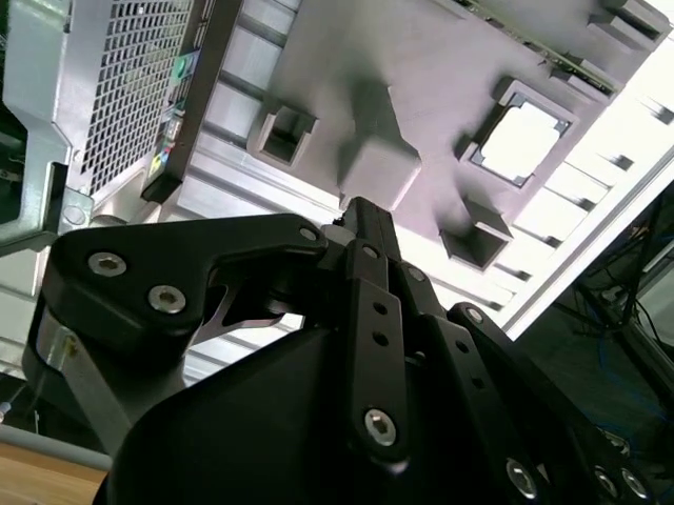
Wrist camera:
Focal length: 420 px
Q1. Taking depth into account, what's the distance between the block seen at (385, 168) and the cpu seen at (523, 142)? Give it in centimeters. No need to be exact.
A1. Just about 17 cm.

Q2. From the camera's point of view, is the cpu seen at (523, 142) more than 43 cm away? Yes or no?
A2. No.

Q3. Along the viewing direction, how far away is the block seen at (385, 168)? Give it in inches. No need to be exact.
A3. 7 in from the camera.

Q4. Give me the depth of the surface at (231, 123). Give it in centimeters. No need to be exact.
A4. 31 cm, roughly.

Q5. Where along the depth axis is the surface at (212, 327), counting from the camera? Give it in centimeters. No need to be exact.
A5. The camera is 10 cm from the surface at (212, 327).

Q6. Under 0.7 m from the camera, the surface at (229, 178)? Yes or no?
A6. Yes.

